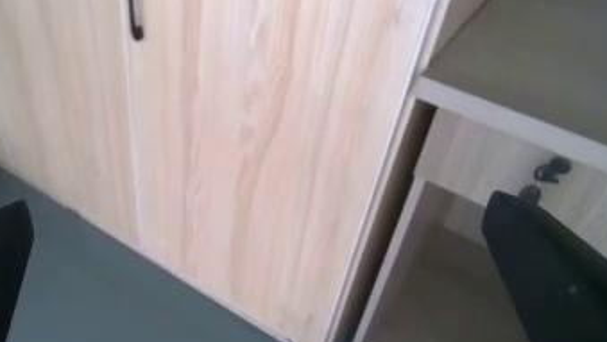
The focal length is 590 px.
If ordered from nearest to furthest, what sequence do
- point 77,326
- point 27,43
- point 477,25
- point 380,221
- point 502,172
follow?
1. point 502,172
2. point 477,25
3. point 380,221
4. point 27,43
5. point 77,326

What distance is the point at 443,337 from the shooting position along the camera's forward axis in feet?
3.659

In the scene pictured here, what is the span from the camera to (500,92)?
0.711m

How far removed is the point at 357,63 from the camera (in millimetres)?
740

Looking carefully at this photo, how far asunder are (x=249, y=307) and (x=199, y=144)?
1.166 ft

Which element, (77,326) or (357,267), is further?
(77,326)

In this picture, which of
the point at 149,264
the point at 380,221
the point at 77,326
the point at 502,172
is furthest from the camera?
the point at 149,264

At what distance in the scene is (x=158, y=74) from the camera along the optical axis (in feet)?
2.930

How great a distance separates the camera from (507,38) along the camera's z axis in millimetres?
798

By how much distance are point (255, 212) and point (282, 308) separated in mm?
216

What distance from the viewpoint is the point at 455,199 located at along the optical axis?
4.090 feet

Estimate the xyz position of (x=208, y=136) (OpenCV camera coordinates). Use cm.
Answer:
(-15.0, -5.2, 91.6)

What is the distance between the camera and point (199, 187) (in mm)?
987

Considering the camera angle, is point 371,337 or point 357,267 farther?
point 371,337

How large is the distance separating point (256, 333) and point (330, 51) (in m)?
0.649

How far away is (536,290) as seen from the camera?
0.118 metres

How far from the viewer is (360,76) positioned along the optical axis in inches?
29.36

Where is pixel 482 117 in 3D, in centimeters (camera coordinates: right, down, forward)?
(19.2, -5.6, 70.3)

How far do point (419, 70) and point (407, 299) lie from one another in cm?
57.4

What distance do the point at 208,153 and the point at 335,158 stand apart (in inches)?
8.73

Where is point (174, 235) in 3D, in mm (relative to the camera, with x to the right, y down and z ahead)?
(-249, 124, 1099)

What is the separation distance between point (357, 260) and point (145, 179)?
0.411m

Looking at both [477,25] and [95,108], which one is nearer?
[477,25]
